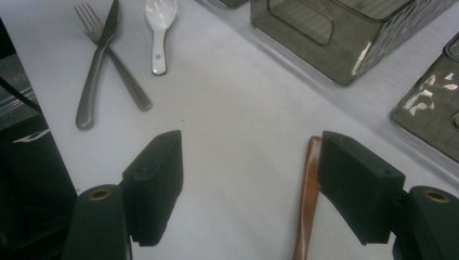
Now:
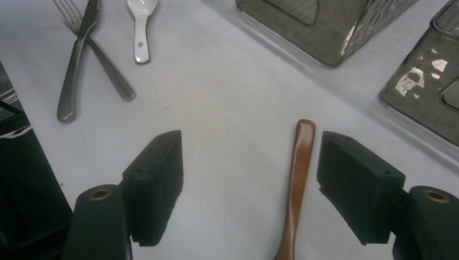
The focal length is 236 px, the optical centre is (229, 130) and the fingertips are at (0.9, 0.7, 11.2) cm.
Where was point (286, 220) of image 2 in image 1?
[298, 236]
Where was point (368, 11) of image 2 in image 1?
[382, 34]
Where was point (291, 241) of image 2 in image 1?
[303, 257]
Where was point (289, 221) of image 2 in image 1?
[301, 237]
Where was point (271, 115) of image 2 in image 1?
[283, 130]
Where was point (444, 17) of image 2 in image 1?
[456, 45]
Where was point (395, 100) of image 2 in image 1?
[406, 120]
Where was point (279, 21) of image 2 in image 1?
[293, 39]
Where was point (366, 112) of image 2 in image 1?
[377, 131]
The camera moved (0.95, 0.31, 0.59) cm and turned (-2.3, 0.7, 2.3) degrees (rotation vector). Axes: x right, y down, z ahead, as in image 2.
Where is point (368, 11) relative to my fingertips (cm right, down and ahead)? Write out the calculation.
Same point in image 1: (382, 34)
Lens distortion: small
Without the rotation = (382, 34) rotated by (2.3, -0.7, -2.3) degrees = (376, 17)
Parallax in x = 376 - 368 = 8 px, too small to triangulate
Depth: about 18.7 cm
Right of the camera: about 11.2 cm
Down from the camera: about -9.5 cm
From the fingertips = (right, down, depth) - fingertips = (11.2, -9.5, 18.7) - (0.9, 0.7, 11.2) = (10.3, -10.2, 7.5) cm
Between the fingers? no
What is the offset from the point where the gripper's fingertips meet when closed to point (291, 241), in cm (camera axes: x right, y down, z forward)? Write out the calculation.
Same point in image 1: (303, 257)
Lens distortion: small
Without the rotation = (303, 257) rotated by (2.3, -0.7, -2.3) degrees = (303, 242)
Parallax in x = 303 - 291 = 12 px
Pixels from centre = 303 - 229 = 74 px
Depth = (focal length * move right - pixels from centre * move ahead) / parallax = (236 * 0.95 - 74 * 0.59) / 12 = (224.2 - 43.66) / 12 = 180.54 / 12 = 15.0 cm
Right of the camera = (x - centre x) * depth / focal length = (291 - 229) * 15.0 / 236 = 3.9 cm
Down from the camera = (y - centre y) * depth / focal length = (241 - 130) * 15.0 / 236 = 7.1 cm
From the fingertips = (right, down, depth) - fingertips = (3.9, 7.1, 15.0) - (0.9, 0.7, 11.2) = (3.0, 6.4, 3.8) cm
Between the fingers? no
